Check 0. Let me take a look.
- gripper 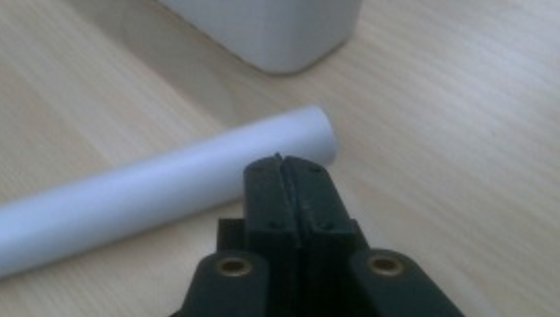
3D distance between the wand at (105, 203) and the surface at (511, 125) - 0.181 metres
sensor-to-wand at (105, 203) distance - 0.151 metres
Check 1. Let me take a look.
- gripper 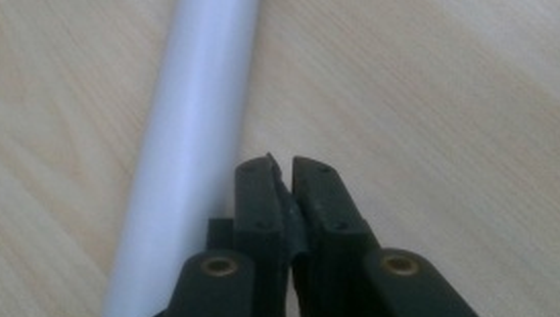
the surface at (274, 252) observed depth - 0.074 metres
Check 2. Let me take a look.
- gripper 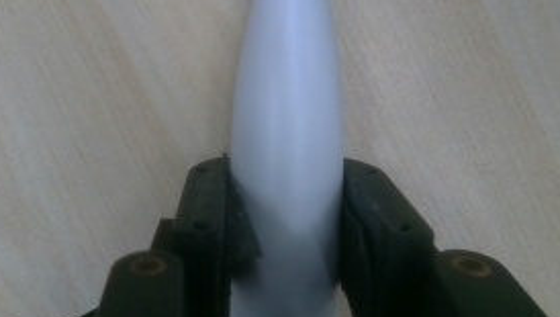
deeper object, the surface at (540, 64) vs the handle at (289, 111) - the surface at (540, 64)
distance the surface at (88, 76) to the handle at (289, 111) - 0.057 metres
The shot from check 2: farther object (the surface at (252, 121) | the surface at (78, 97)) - the surface at (78, 97)
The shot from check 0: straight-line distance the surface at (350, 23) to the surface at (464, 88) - 0.064 metres
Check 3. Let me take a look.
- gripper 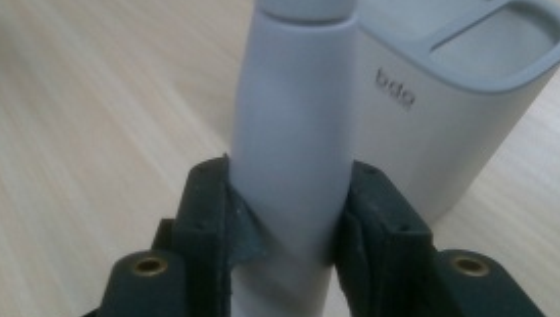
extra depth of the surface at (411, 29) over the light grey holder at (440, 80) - 0.094 metres
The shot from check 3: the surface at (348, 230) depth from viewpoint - 0.089 metres
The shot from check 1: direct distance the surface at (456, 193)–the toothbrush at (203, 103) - 0.080 metres
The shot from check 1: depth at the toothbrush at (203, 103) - 0.124 metres
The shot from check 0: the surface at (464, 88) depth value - 0.224 metres
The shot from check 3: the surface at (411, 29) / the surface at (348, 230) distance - 0.205 metres
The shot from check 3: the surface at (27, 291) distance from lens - 0.223 metres
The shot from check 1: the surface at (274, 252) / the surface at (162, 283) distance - 0.030 metres
